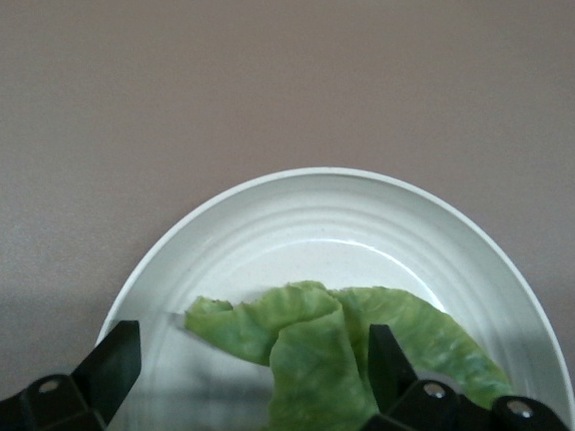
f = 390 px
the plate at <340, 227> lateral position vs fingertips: right by 4 cm
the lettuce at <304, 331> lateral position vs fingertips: right by 2 cm
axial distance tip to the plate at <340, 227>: 3 cm
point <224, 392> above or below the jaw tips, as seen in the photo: below
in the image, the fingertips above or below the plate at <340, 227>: below
